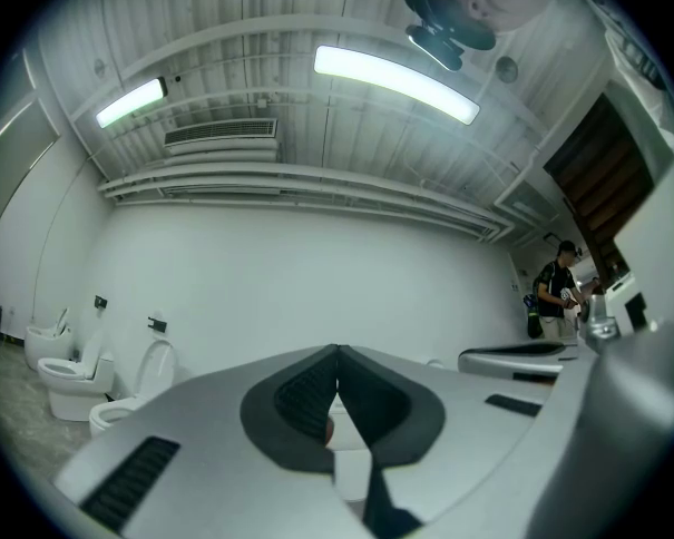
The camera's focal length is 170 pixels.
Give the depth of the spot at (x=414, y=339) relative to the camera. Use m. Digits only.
1.36
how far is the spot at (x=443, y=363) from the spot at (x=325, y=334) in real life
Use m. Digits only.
1.13
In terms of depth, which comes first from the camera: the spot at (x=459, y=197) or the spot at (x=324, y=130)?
spot at (x=324, y=130)
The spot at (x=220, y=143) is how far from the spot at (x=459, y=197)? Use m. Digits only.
2.89
